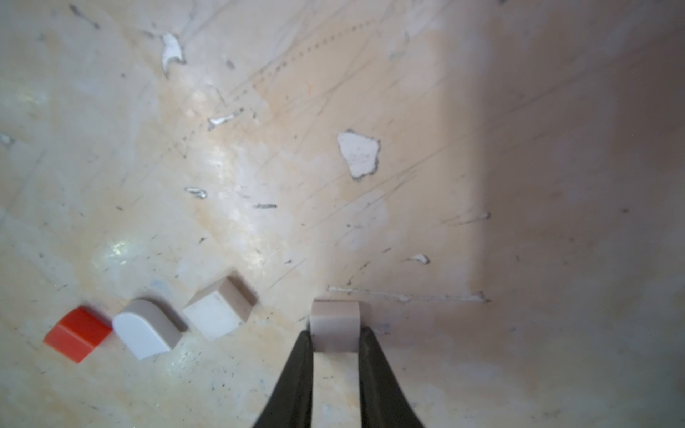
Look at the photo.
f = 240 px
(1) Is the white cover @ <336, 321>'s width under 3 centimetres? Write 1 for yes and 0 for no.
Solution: 1
